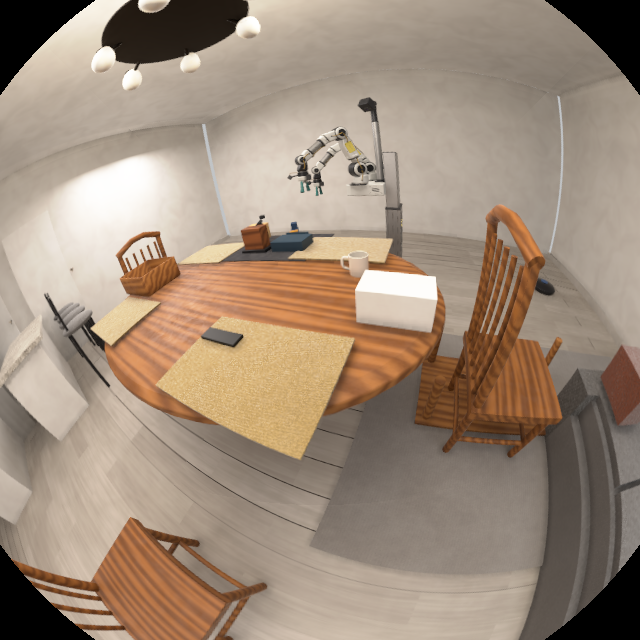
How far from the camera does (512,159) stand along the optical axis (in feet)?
7.281

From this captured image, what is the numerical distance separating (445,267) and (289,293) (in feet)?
8.025

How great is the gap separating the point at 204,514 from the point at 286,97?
5472mm

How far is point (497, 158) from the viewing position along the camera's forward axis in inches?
92.39

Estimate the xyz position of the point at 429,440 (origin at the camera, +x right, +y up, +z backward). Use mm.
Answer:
(576, -634, -1036)

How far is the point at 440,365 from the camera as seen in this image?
1405 millimetres

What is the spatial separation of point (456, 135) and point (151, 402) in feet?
14.764

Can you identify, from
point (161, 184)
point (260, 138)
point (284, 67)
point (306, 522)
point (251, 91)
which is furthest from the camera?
point (260, 138)

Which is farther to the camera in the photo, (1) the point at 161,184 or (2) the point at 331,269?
(1) the point at 161,184

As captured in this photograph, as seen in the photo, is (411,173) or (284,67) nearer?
(284,67)

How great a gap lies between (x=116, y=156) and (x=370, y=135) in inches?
169.84

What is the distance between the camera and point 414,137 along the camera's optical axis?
2.748m

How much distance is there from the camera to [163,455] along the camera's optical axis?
109.7 centimetres

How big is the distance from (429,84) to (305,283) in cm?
406.9

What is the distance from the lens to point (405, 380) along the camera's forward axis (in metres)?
1.386

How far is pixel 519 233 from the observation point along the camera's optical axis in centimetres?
40.5

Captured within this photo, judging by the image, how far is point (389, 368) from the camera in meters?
0.539

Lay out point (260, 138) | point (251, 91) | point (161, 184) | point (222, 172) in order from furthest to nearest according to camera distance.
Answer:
point (222, 172) > point (260, 138) > point (161, 184) > point (251, 91)

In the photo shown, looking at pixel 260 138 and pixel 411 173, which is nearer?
pixel 411 173

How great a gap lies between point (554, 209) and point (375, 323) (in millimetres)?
4601

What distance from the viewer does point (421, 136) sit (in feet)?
8.830

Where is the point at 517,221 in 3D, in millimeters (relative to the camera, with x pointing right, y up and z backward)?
(508, 254, -418)

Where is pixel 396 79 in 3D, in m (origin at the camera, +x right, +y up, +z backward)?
(1.206, 3.791, -2.172)
